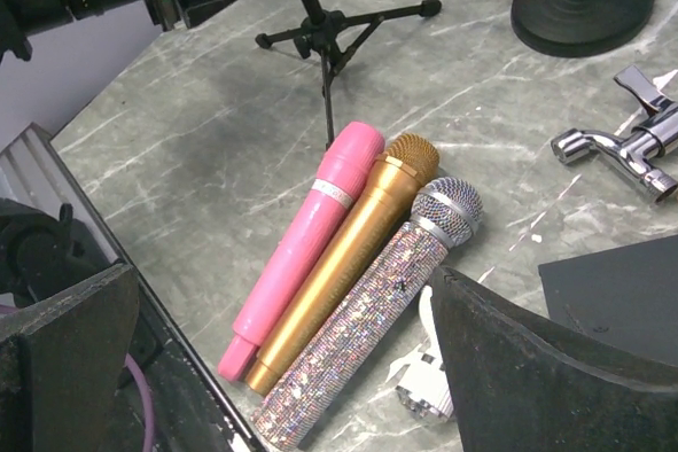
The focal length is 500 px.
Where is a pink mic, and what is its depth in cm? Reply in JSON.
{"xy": [357, 146], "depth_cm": 40.9}
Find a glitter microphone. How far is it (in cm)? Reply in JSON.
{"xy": [438, 230], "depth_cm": 35.6}
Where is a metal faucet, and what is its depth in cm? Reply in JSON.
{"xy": [661, 132], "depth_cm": 34.4}
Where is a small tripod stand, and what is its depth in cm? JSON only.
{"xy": [313, 37], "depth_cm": 45.2}
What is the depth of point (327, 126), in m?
0.473
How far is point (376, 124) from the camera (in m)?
0.462
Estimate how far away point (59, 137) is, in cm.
62.8
